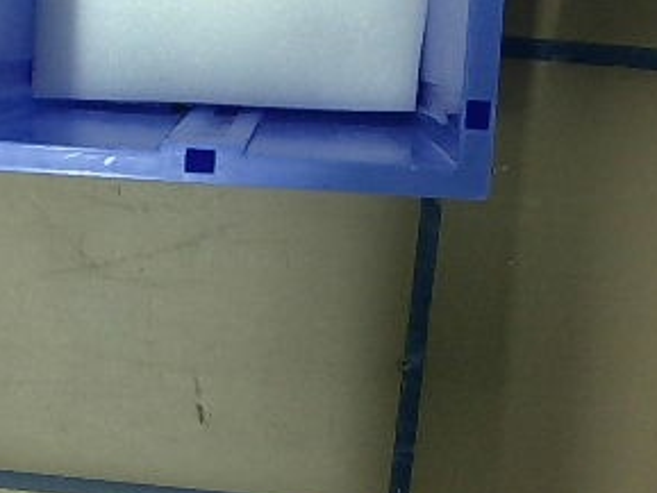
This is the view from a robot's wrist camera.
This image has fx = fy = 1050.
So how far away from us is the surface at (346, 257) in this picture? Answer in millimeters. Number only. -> 510
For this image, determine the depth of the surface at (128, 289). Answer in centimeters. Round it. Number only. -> 51
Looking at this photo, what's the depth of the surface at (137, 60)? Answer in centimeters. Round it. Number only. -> 45
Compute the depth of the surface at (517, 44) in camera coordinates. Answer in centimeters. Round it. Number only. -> 49
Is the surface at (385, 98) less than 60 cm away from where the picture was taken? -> Yes
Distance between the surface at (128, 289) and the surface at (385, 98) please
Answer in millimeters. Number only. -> 158
